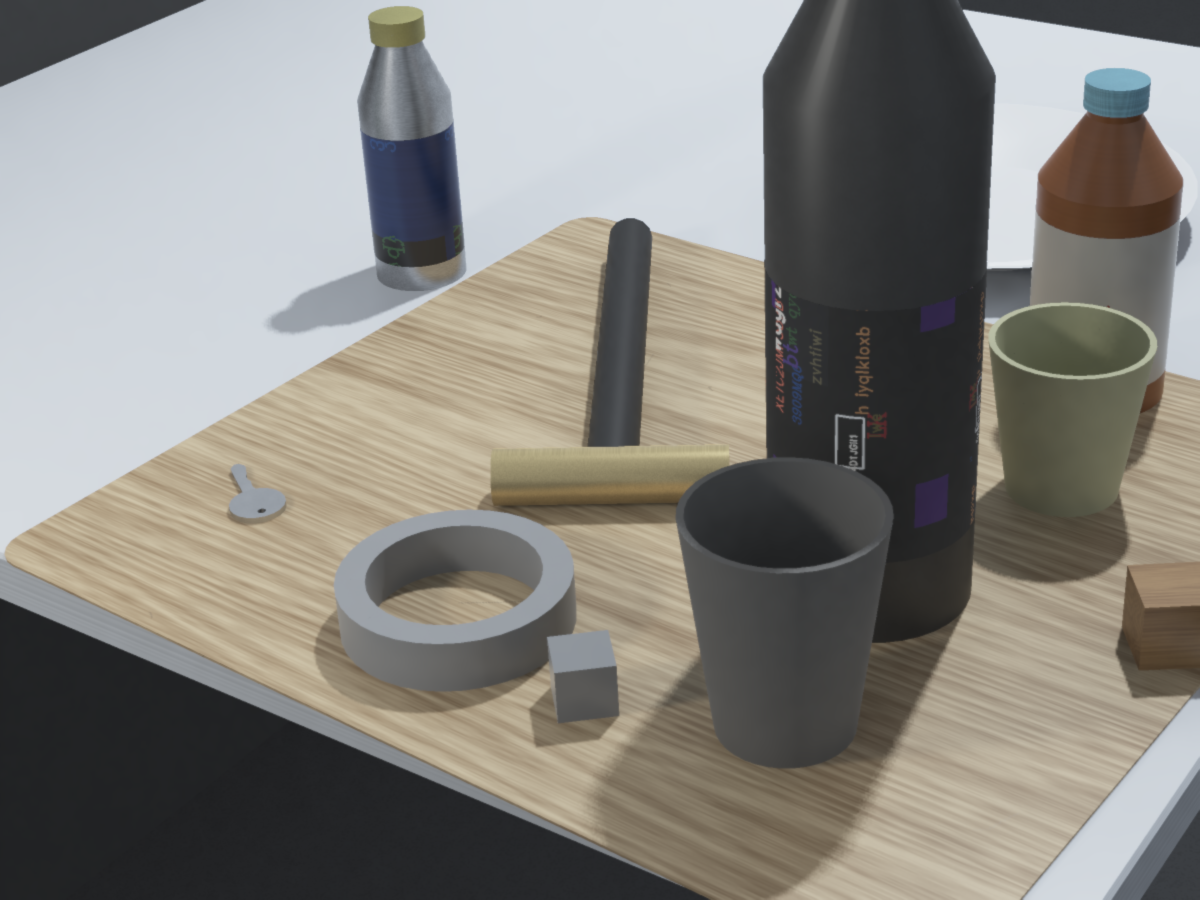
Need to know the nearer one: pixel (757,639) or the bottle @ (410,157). pixel (757,639)
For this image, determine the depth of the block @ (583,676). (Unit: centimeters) 83.8
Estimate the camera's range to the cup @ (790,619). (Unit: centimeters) 77.0
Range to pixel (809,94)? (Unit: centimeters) 77.7
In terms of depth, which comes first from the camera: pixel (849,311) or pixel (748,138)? pixel (849,311)
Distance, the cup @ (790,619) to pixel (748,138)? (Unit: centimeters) 65.5
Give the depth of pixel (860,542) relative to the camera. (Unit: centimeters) 81.6
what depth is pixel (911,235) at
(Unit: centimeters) 79.1
